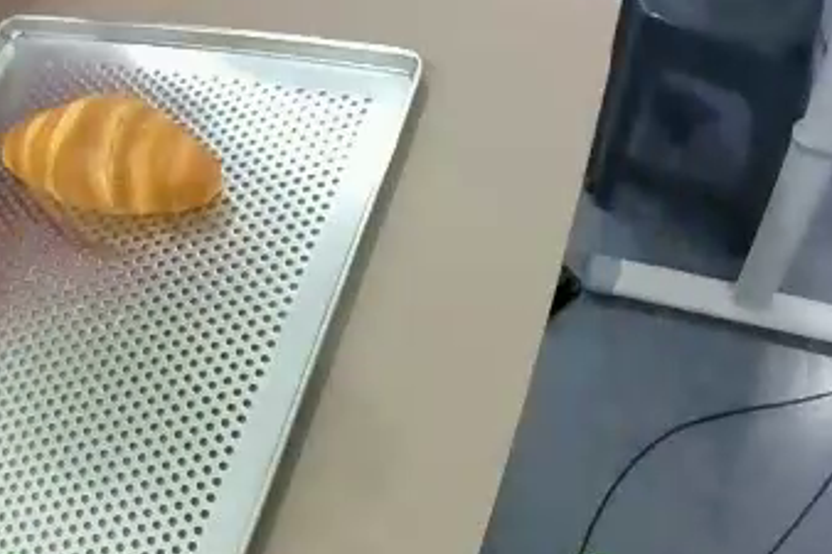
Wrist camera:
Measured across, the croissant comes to 7.0 cm.
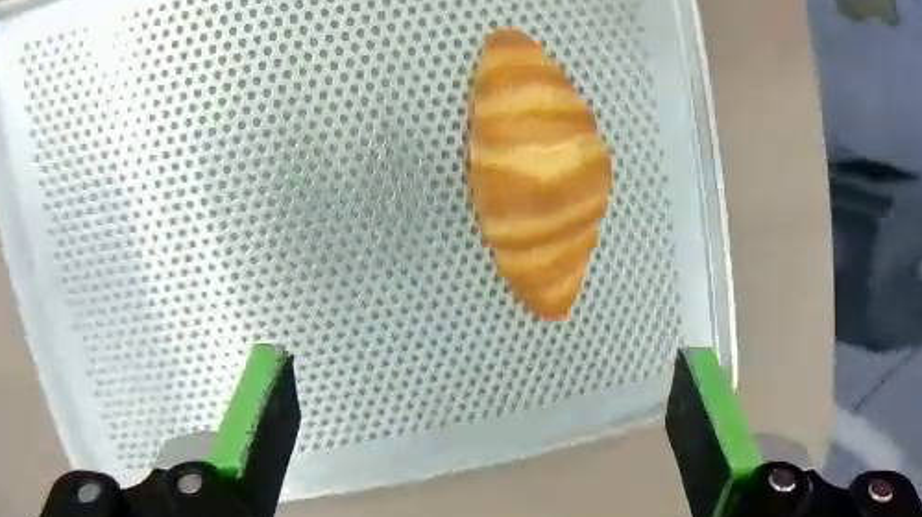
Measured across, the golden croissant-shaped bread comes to 7.0 cm.
